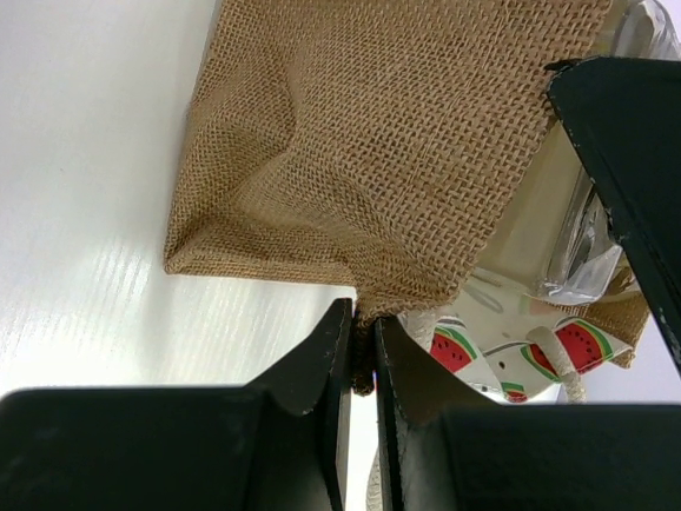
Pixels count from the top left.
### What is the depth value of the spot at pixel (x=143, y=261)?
Roughly 0.203 meters.

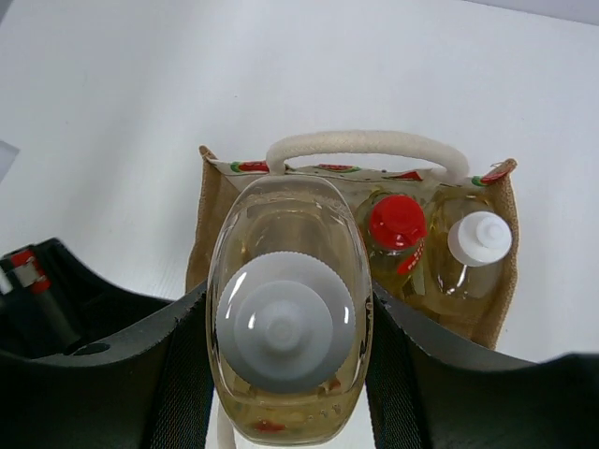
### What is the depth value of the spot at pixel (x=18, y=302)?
Roughly 0.159 meters.

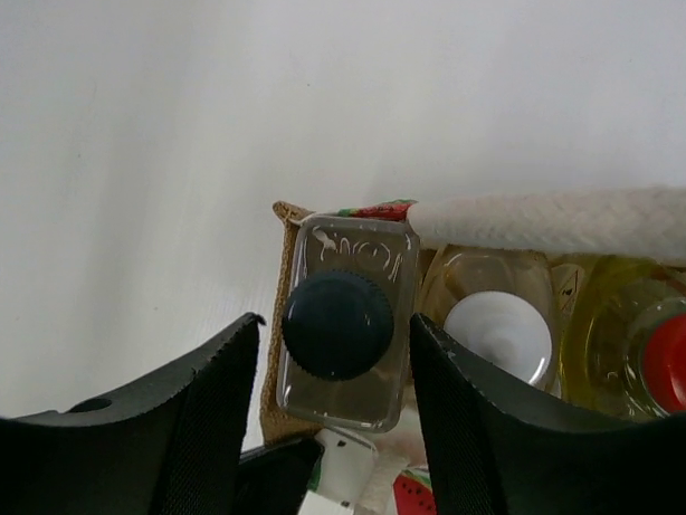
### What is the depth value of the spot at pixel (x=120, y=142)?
Roughly 0.376 meters.

